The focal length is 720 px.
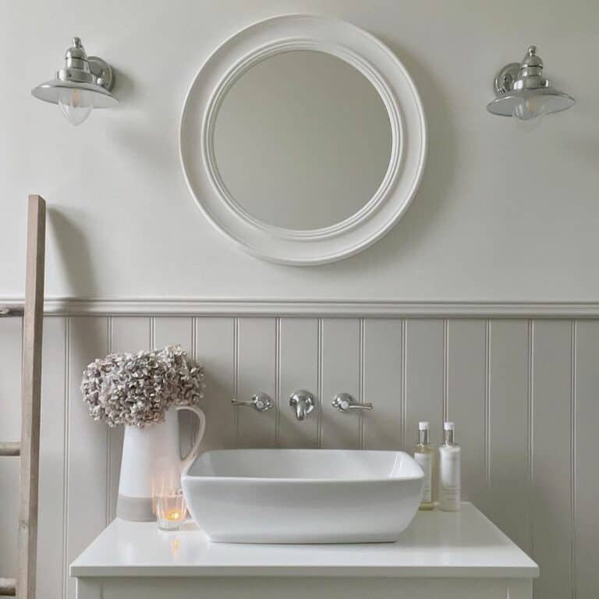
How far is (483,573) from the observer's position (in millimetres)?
1257

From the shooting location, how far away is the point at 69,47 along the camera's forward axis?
1.66 metres

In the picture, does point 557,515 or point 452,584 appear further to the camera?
point 557,515

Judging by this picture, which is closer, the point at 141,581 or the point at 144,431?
the point at 141,581

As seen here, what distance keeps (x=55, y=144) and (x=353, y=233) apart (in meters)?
0.74

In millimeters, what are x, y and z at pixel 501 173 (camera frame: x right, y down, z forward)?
(480, -299, 1714)

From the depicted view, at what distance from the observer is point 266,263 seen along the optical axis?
1.70 metres

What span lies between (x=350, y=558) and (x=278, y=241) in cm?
74

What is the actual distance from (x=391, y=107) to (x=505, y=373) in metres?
0.68

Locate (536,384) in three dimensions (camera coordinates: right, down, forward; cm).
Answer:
(56, 20, 171)

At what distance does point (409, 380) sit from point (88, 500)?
810 millimetres

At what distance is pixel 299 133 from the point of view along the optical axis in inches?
67.2

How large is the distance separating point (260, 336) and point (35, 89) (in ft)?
2.42

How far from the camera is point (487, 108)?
1642 millimetres

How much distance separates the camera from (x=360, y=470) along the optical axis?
5.33 feet

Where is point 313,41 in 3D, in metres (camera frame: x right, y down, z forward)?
(0.03, -0.60, 1.69)

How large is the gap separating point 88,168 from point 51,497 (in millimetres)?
782

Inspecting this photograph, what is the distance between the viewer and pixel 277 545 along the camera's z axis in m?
1.34

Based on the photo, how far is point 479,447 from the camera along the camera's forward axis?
5.60 feet

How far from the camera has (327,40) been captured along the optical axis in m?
1.69
